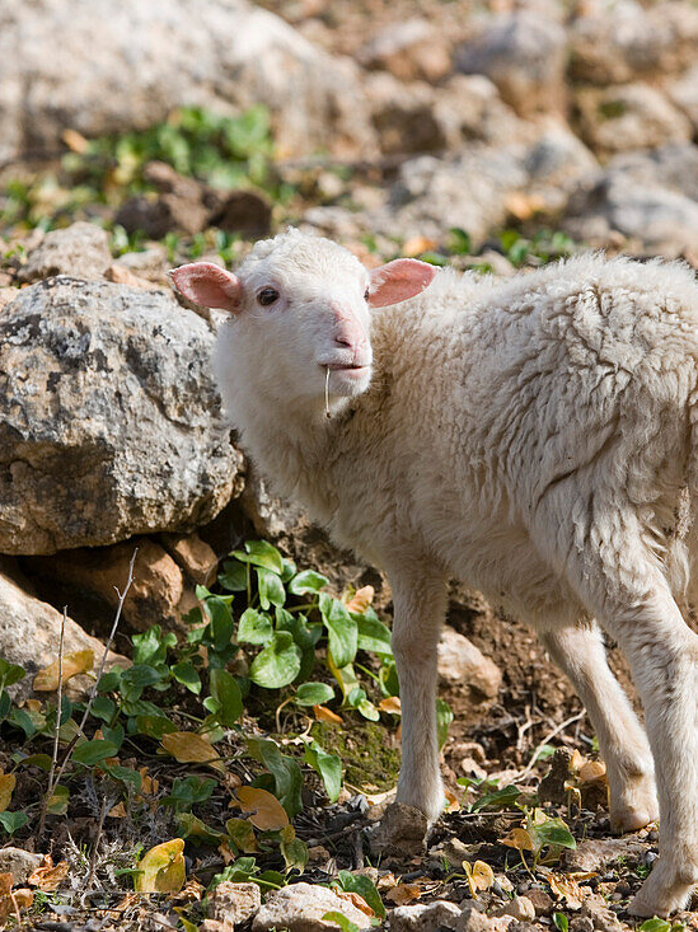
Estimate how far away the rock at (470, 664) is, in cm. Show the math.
Edges: (438, 645), (497, 697)
Actual size ≈ 34.1 cm
Apparent size = √((497 - 438)² + (697 - 645)²) = 79 px
Focal length ≈ 2500 px
Depth = focal length · actual size / apparent size = 2500 · 34.1 / 79 = 1079.1 cm
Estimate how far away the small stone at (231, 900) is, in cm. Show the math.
Edges: (207, 903), (261, 903)
Actual size ≈ 16.1 cm
Apparent size = 261 - 207 = 54 px
Depth = focal length · actual size / apparent size = 2500 · 16.1 / 54 = 745.4 cm
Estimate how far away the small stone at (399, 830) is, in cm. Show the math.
Edges: (374, 830), (428, 830)
Actual size ≈ 18.5 cm
Apparent size = 428 - 374 = 54 px
Depth = focal length · actual size / apparent size = 2500 · 18.5 / 54 = 856.5 cm
